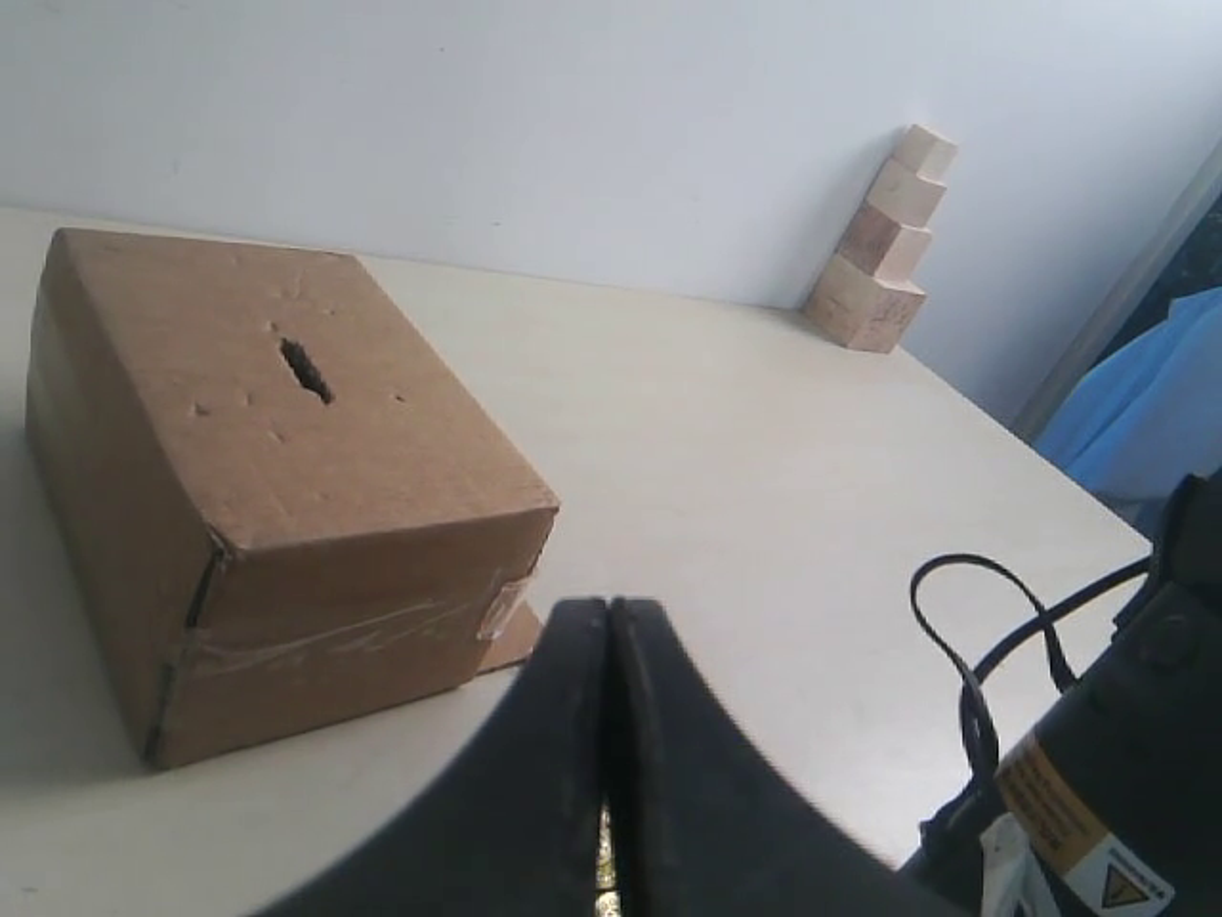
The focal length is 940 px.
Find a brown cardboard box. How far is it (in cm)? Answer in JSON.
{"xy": [302, 526], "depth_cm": 29.2}
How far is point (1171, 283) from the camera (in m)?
1.816
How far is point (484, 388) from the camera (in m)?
0.628
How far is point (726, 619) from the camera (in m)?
0.523
